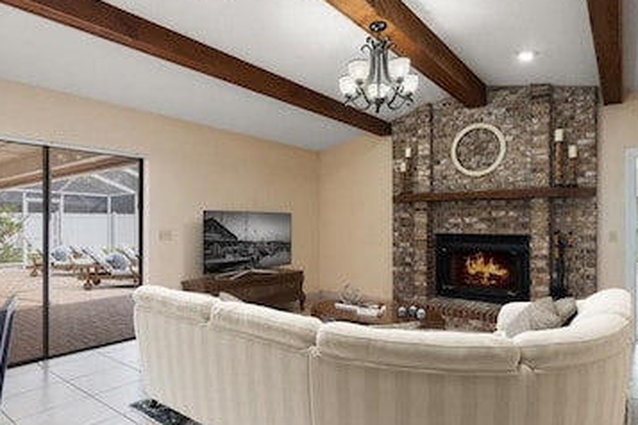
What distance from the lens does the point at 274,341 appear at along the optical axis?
179cm

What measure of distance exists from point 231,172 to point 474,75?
10.3 ft

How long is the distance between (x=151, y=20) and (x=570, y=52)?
11.5 feet

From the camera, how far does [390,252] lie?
5863 mm

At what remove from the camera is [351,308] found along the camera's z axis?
3.75 meters

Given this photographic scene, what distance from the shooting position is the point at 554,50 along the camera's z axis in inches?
143

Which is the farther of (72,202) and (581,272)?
(72,202)

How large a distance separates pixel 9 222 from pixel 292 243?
159 inches

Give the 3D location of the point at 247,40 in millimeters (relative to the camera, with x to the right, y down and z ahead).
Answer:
(-581, -1390, 3395)

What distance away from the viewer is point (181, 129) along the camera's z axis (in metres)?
4.87

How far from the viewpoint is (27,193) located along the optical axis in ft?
21.3

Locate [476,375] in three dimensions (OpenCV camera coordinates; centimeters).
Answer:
(56, 58, 143)

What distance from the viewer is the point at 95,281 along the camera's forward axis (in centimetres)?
733

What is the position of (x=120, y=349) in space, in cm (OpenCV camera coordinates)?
(-192, 133, 395)

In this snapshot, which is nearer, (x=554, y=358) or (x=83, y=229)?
(x=554, y=358)

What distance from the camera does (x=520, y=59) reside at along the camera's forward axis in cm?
386

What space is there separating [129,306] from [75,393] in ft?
9.59

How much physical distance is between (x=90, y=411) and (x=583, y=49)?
4722 mm

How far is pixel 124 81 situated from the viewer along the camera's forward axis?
12.7 ft

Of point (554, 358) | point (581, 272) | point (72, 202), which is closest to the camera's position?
point (554, 358)

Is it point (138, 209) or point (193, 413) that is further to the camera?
point (138, 209)

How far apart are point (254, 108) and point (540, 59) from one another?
3.01 m

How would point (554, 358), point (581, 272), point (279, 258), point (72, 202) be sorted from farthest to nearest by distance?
point (72, 202), point (279, 258), point (581, 272), point (554, 358)
